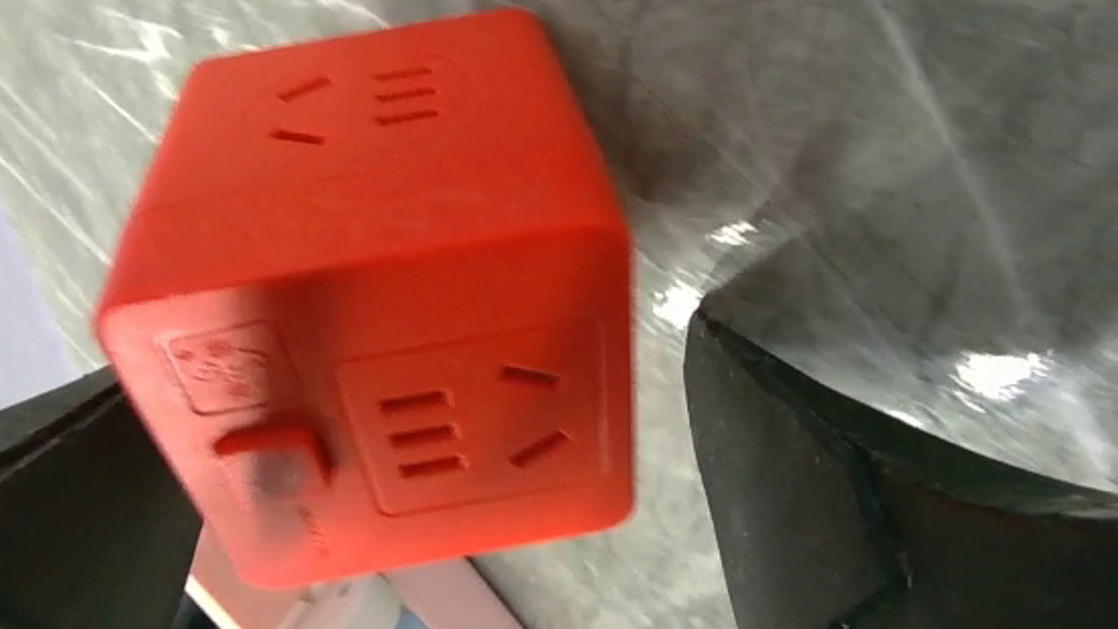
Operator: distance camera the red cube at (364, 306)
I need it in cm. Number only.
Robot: 8.3
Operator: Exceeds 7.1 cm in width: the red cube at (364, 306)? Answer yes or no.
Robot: No
